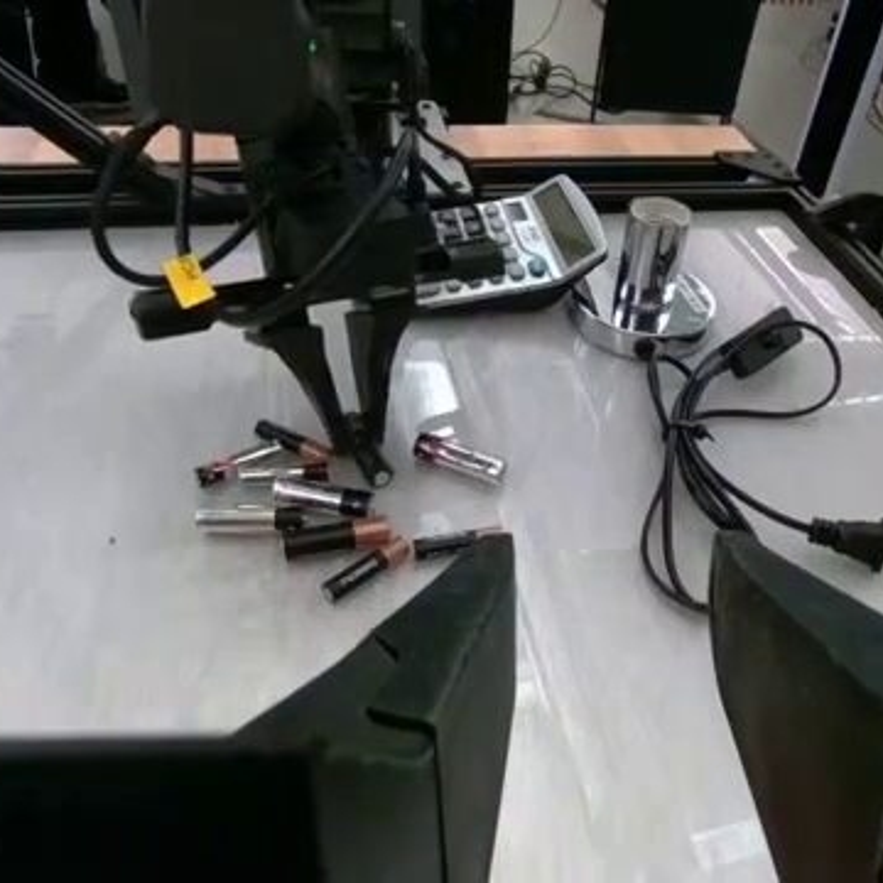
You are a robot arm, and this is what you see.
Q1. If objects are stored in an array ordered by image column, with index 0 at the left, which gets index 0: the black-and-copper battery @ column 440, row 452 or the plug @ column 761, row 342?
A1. The black-and-copper battery

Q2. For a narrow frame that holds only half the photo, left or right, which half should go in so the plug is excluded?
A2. Left

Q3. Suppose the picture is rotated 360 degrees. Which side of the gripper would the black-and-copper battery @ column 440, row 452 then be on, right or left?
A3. Left

